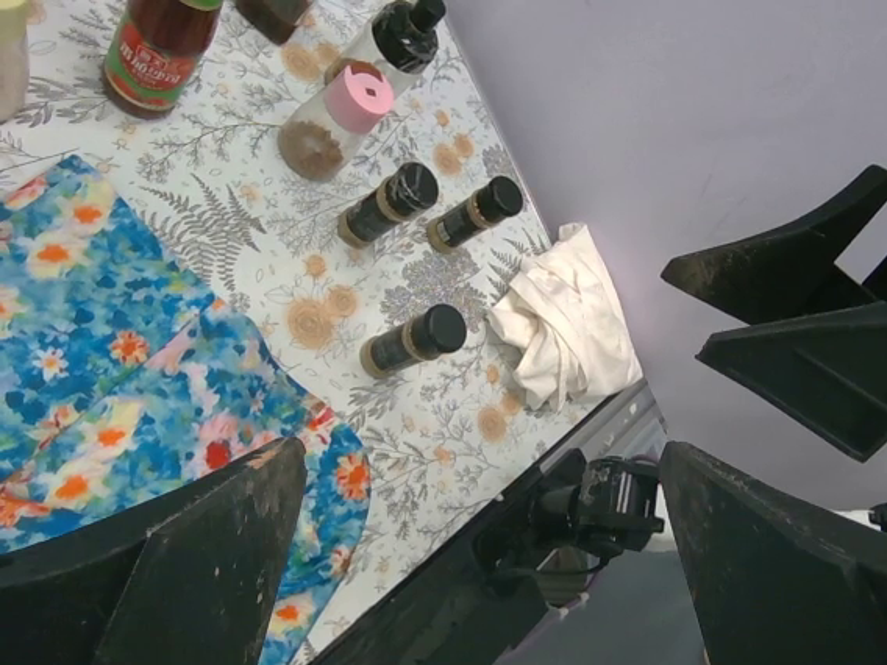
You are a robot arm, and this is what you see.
The sauce bottle at (161, 39) sits 41.1cm from the gripper's fingertips.
